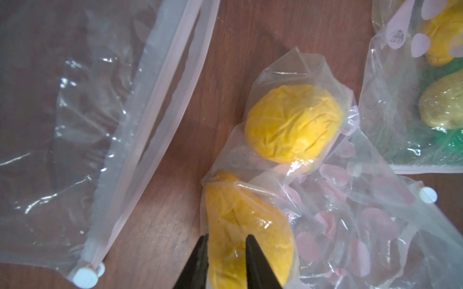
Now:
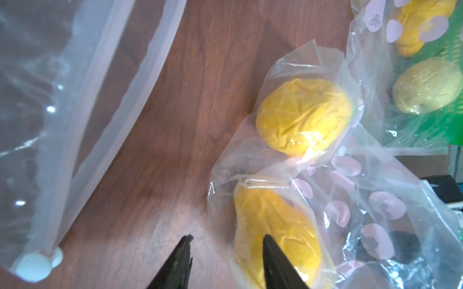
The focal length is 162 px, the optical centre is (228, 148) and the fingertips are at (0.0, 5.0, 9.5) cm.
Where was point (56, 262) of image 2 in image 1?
[100, 273]
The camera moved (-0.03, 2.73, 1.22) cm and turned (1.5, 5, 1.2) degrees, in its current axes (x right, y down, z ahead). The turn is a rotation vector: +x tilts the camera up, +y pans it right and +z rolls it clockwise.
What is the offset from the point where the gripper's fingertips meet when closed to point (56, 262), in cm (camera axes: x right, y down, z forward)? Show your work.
Same point in image 1: (100, 273)
Lens distortion: small
Corrected for the turn = (100, 273) rotated by (-1.5, -5, -1.2) degrees = (75, 293)
Parallax in y = 293 - 262 = 31 px
Pixels from centre = 293 - 148 = 145 px
Depth = (focal length × move down - pixels from centre × move ahead) / parallax = (162 × 2.73 - 145 × 1.22) / 31 = (442.26 - 176.9) / 31 = 265.36 / 31 = 8.6 cm
Right of the camera ≈ -9.2 cm
Down from the camera ≈ 5.6 cm
From the fingertips = (right, down, depth) - fingertips = (-9.2, 5.6, 8.6) - (0.0, 5.0, 9.5) = (-9.2, 0.6, -0.9) cm
Would the fingertips close on that exact spot? no
